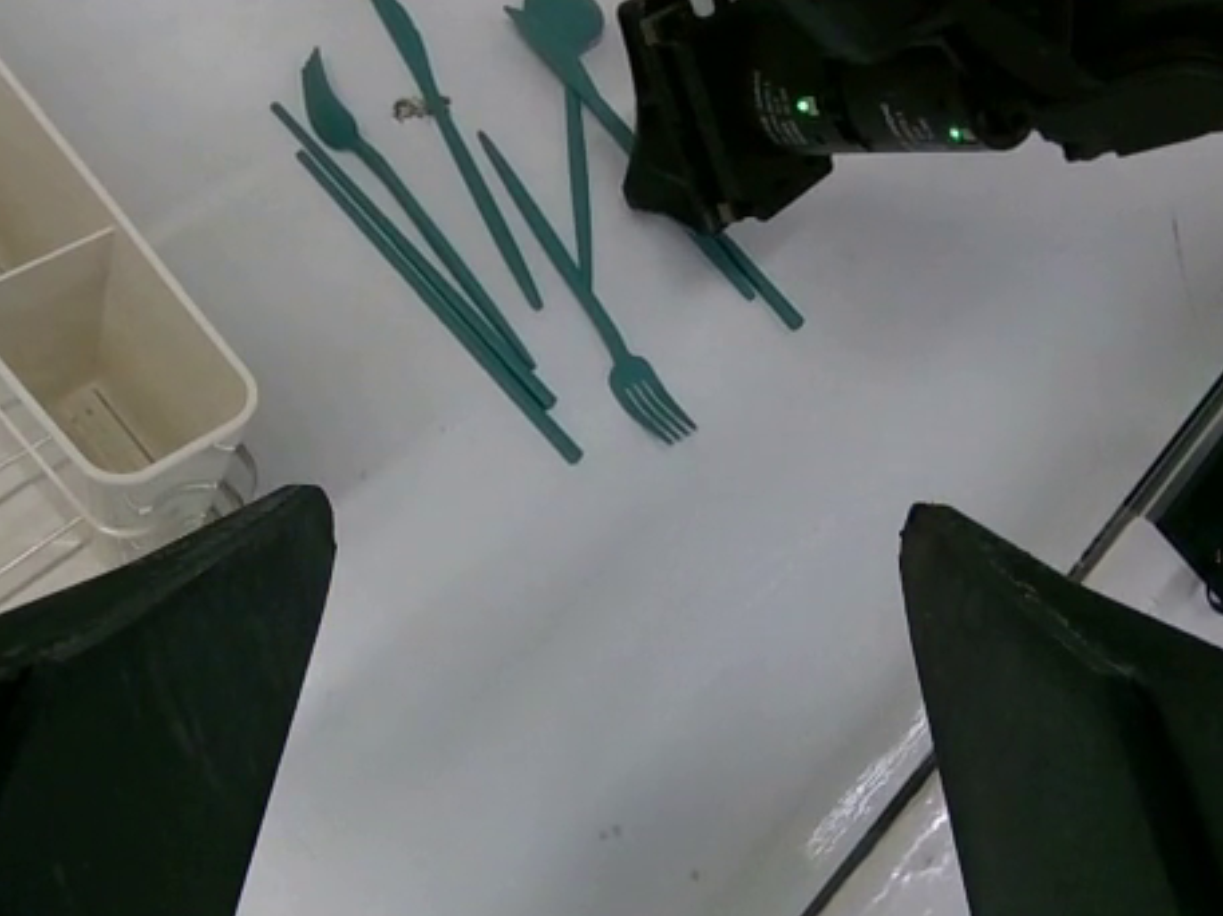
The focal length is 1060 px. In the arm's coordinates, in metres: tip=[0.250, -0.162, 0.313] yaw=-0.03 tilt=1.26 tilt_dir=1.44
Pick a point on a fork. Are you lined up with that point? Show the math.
Fork: at (638, 389)
Where the gripper would land if lowered straight down: (408, 696)
Offset right in the picture ~ 0.093 m
Offset up in the picture ~ 0.142 m
Picture right, in the arm's axes = (cos(yaw), sin(yaw)) = (cos(-0.03), sin(-0.03)) = (1.000, -0.030)
Picture up, in the arm's axes = (-sin(yaw), cos(yaw)) = (0.030, 1.000)
Move = offset right * picture right + offset up * picture up = 0.093 * (1.000, -0.030) + 0.142 * (0.030, 1.000) = (0.097, 0.139) m
Goal = tip + move = (0.250, -0.162) + (0.097, 0.139) = (0.347, -0.023) m
Distance to move = sqrt(0.097**2 + 0.139**2) = 0.169 m
Lined up (within 0.02 m)? 0.169 >= 0.02, so no
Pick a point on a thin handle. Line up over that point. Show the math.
Thin handle: at (512, 186)
Where the gripper would land if lowered straight down: (408, 696)
Offset right in the picture ~ 0.028 m
Offset up in the picture ~ 0.236 m
Picture right, in the arm's axes = (cos(yaw), sin(yaw)) = (cos(-0.03), sin(-0.03)) = (1.000, -0.030)
Picture up, in the arm's axes = (-sin(yaw), cos(yaw)) = (0.030, 1.000)
Move = offset right * picture right + offset up * picture up = 0.028 * (1.000, -0.030) + 0.236 * (0.030, 1.000) = (0.035, 0.235) m
Goal = tip + move = (0.250, -0.162) + (0.035, 0.235) = (0.285, 0.073) m
Distance to move = sqrt(0.035**2 + 0.235**2) = 0.238 m
Lined up to begin with (within 0.02 m)? 0.238 >= 0.02, so no
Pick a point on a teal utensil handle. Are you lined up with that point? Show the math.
Teal utensil handle: at (488, 360)
Where the gripper would land if lowered straight down: (408, 696)
Offset right in the picture ~ 0.022 m
Offset up in the picture ~ 0.146 m
Picture right, in the arm's axes = (cos(yaw), sin(yaw)) = (cos(-0.03), sin(-0.03)) = (1.000, -0.030)
Picture up, in the arm's axes = (-sin(yaw), cos(yaw)) = (0.030, 1.000)
Move = offset right * picture right + offset up * picture up = 0.022 * (1.000, -0.030) + 0.146 * (0.030, 1.000) = (0.026, 0.145) m
Goal = tip + move = (0.250, -0.162) + (0.026, 0.145) = (0.276, -0.017) m
Distance to move = sqrt(0.026**2 + 0.145**2) = 0.147 m
Lined up (within 0.02 m)? 0.147 >= 0.02, so no
